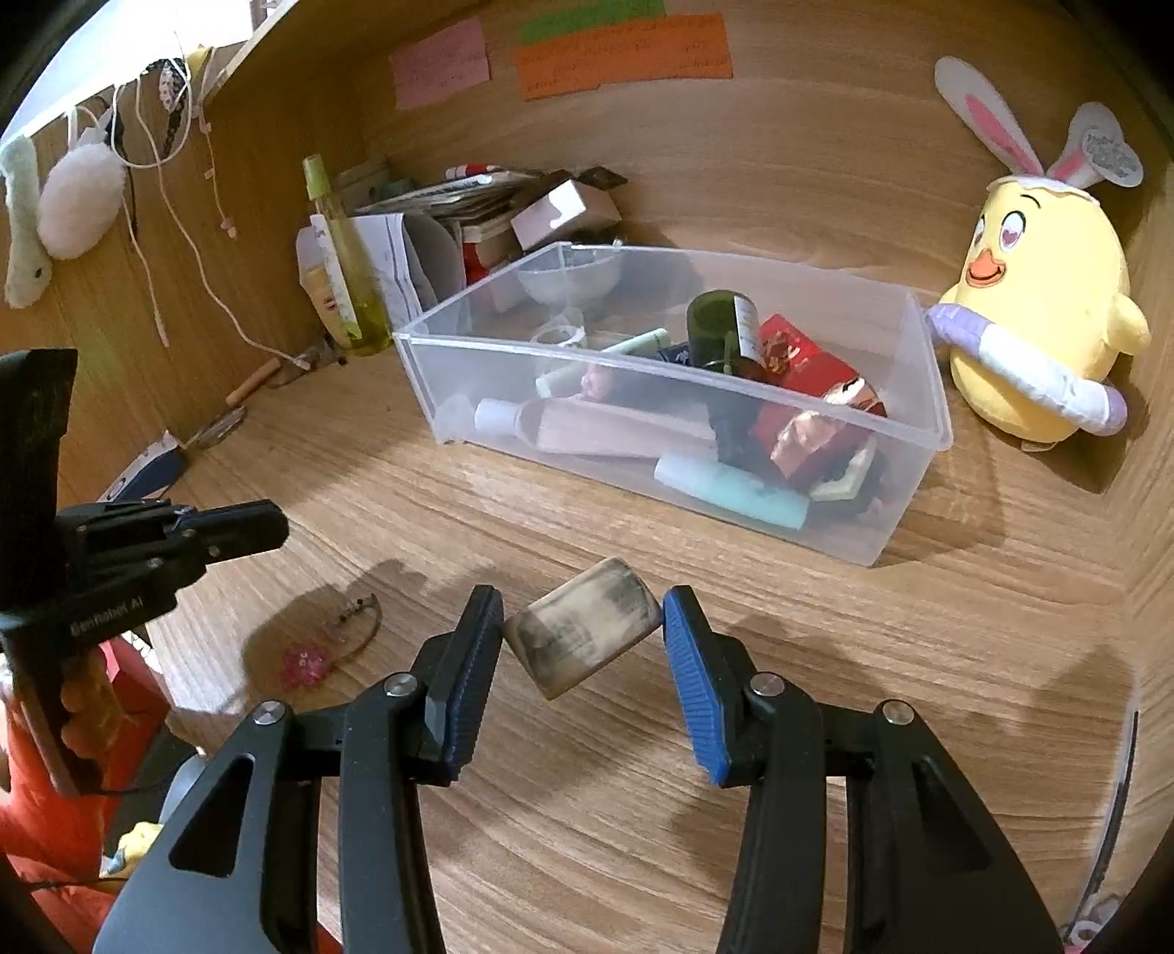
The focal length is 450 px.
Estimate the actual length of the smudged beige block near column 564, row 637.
3.9 centimeters

